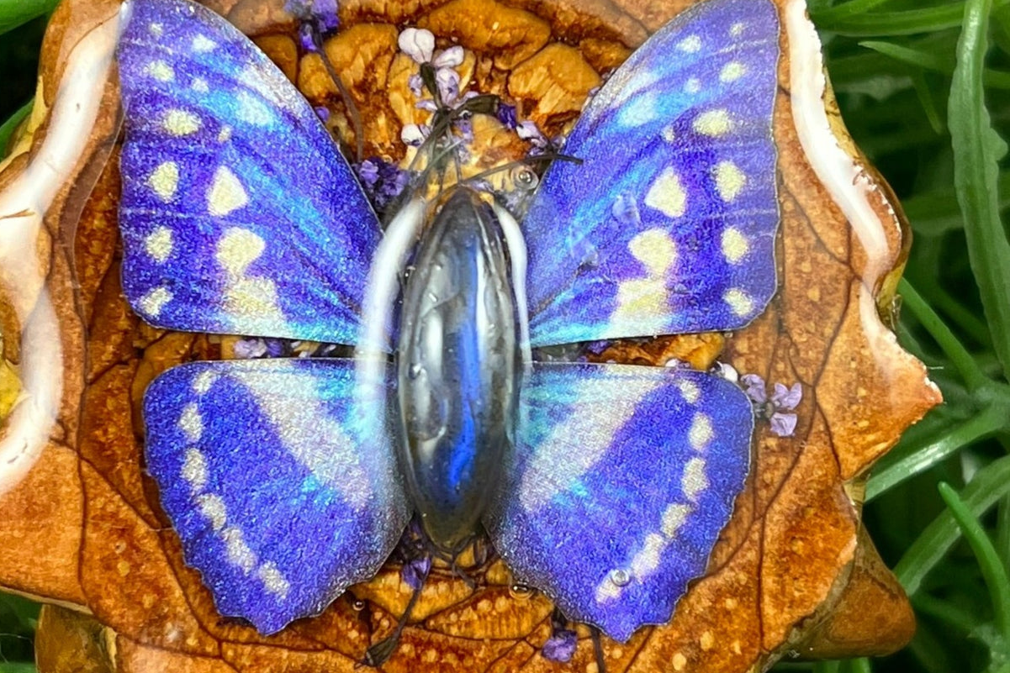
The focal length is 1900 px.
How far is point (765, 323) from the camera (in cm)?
9.1
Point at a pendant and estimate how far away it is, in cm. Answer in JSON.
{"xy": [429, 362], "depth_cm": 8.6}
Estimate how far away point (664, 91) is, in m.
0.089
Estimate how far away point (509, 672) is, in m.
0.090
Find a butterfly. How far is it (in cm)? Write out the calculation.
Position in the image: (338, 279)
Edges: (135, 312), (748, 321)
Apparent size = √((748 − 135)² + (321 − 312)²) = 613 px
Real size ≈ 2.9 cm
Distance = focal length × real size ÷ apparent size = 1900 × 2.9 ÷ 613 = 9.0 cm
